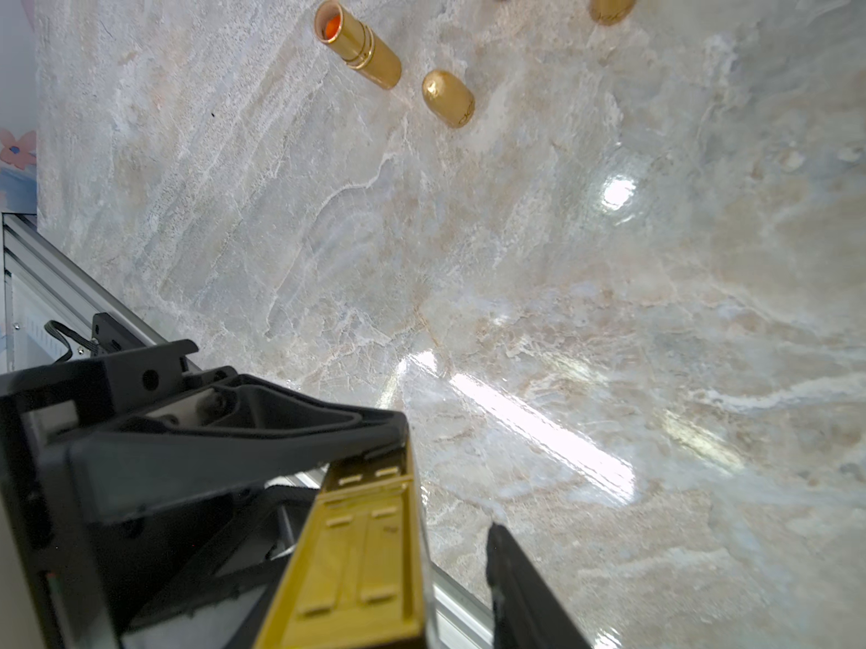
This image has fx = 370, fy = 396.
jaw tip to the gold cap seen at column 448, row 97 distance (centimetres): 17.9
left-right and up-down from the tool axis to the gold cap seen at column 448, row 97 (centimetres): 1.6 to the right; 10.2 up
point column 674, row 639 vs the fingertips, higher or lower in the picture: lower
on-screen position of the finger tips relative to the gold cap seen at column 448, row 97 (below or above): below
